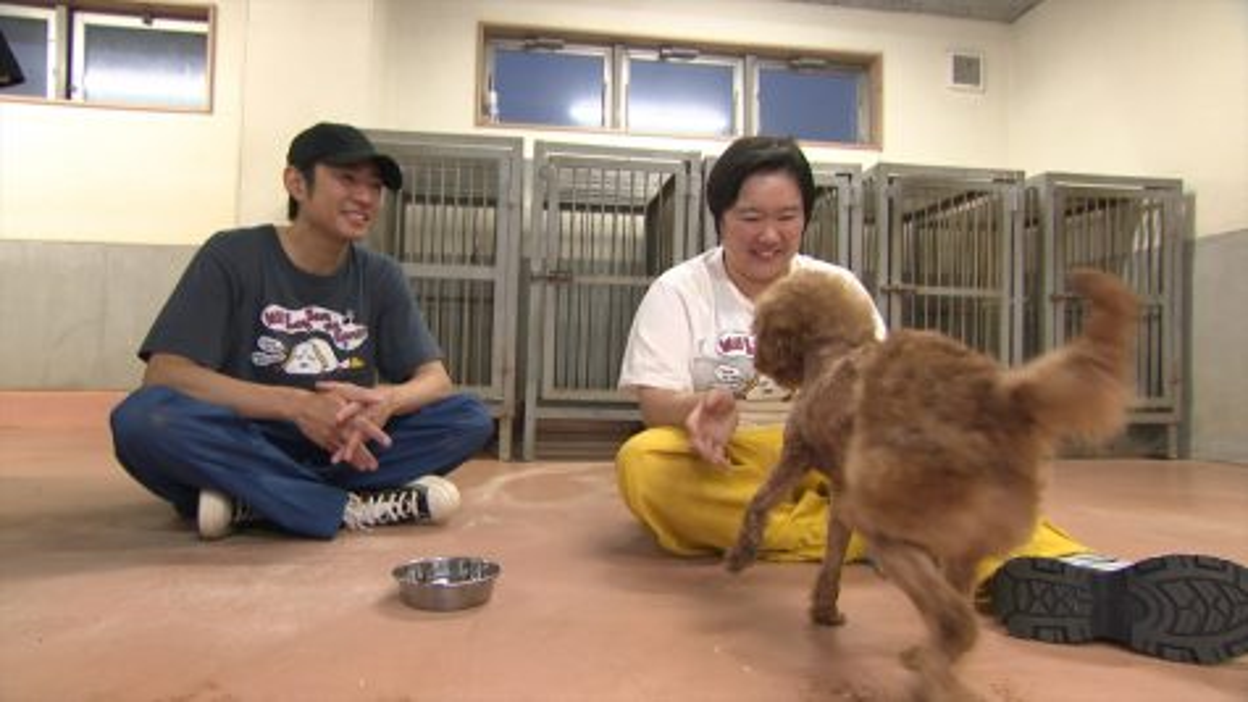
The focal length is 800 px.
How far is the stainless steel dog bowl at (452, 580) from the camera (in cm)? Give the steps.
Opposite edges: (392, 574), (500, 574)
True size ≈ 19.9 cm
Apparent size = 500 − 392 = 108 px
Distance from the camera = focal length × true size ÷ apparent size = 800 × 19.9 ÷ 108 = 147.4 cm
